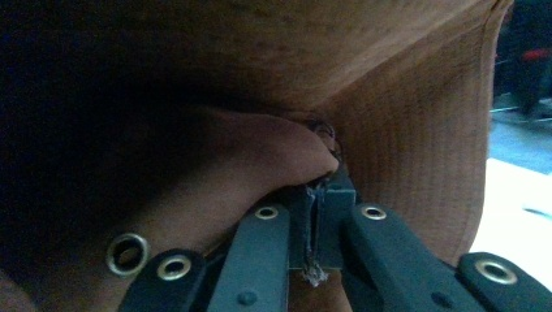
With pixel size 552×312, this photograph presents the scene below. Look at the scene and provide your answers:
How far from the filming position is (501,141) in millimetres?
1516

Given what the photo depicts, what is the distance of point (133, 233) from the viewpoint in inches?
2.99

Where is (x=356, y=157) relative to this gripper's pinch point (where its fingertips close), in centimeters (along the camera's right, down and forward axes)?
(3.7, -0.5, 4.7)

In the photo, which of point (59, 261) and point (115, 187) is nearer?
point (59, 261)

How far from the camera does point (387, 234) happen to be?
0.067 meters

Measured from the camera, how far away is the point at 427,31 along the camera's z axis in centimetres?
9.6

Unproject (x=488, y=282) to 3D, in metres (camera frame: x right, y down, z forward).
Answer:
(0.040, 0.024, 0.053)

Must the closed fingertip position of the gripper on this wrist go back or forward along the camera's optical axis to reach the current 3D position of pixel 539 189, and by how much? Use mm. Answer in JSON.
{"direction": "forward", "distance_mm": 305}

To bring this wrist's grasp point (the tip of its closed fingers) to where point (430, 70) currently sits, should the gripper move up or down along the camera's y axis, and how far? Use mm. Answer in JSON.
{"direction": "up", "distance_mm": 41}

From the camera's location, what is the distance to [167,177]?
8.8 cm

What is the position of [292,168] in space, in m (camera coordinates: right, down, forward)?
(0.005, 0.004, 0.087)

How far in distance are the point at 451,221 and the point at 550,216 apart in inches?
14.68

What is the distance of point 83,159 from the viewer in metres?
0.106

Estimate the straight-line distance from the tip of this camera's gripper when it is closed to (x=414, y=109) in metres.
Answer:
0.063

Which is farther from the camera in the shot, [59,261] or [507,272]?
[59,261]

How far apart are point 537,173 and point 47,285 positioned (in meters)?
0.603

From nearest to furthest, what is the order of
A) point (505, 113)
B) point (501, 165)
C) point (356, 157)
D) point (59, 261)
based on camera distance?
point (59, 261) < point (356, 157) < point (501, 165) < point (505, 113)

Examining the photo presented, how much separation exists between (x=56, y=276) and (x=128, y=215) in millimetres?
24

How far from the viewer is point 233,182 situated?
0.081m

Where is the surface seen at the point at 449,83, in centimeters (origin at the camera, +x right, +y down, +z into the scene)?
(7.1, -2.9, 11.5)

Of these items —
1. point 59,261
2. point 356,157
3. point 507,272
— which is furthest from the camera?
point 356,157

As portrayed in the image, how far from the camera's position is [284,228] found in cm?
7.0

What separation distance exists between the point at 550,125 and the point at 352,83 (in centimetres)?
206.4

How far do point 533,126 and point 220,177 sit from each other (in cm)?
209.9

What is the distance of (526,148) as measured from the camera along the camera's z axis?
142.4cm

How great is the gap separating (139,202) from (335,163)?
64 millimetres

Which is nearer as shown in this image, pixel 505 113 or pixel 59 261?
pixel 59 261
